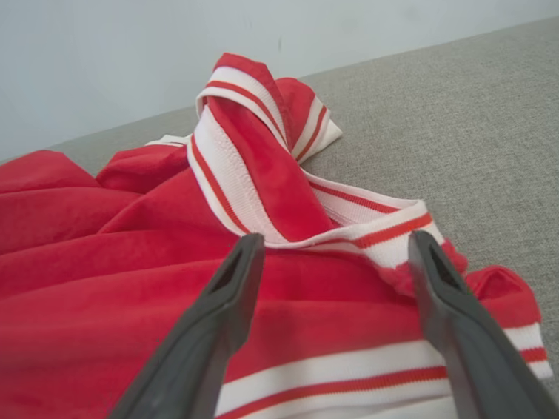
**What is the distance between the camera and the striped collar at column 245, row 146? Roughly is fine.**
0.16 metres

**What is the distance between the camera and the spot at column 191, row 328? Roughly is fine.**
0.08 metres

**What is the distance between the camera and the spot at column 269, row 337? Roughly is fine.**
0.12 metres

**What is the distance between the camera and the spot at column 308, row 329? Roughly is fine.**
0.12 metres

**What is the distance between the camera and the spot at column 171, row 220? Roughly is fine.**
0.17 metres

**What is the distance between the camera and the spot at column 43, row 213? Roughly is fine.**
0.19 metres

